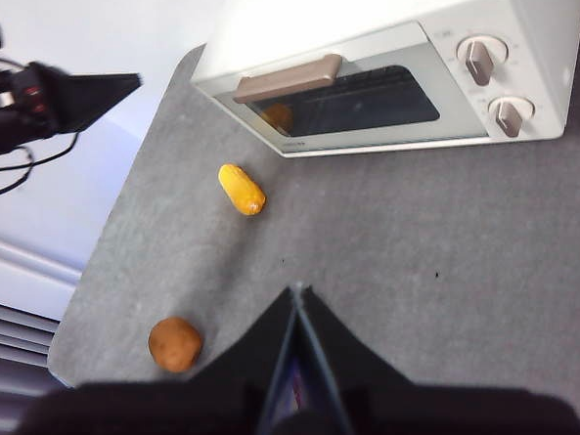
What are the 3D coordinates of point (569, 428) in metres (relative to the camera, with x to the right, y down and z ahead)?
(0.034, 0.026, 0.053)

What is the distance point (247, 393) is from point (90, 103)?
44.9cm

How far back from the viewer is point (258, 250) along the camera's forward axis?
62.8 cm

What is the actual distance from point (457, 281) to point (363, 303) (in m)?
0.105

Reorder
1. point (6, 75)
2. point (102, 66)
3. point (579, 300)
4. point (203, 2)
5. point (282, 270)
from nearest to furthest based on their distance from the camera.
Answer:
point (579, 300)
point (6, 75)
point (282, 270)
point (203, 2)
point (102, 66)

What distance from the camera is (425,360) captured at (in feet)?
1.370

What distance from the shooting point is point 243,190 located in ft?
2.133

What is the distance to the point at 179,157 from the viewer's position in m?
0.890

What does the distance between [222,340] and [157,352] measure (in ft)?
0.280

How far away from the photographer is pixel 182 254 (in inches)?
29.26

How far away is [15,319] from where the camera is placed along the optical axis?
147.3 cm

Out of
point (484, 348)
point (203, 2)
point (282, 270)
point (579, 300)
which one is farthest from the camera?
point (203, 2)

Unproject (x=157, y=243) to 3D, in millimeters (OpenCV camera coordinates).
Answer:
(-238, 48, 804)

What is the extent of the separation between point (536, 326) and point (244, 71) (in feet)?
1.201

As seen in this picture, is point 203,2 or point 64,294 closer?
point 203,2

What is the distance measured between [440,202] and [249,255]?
283 mm

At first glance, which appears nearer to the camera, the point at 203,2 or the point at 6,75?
the point at 6,75

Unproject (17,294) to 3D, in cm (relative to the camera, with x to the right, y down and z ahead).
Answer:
(-88.1, 25.0, 145.8)

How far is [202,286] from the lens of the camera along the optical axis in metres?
0.675

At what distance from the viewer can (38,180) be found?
4.220ft

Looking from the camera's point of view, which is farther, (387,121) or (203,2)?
(203,2)

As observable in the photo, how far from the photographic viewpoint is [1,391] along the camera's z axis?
1416mm

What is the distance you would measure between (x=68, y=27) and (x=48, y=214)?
553mm
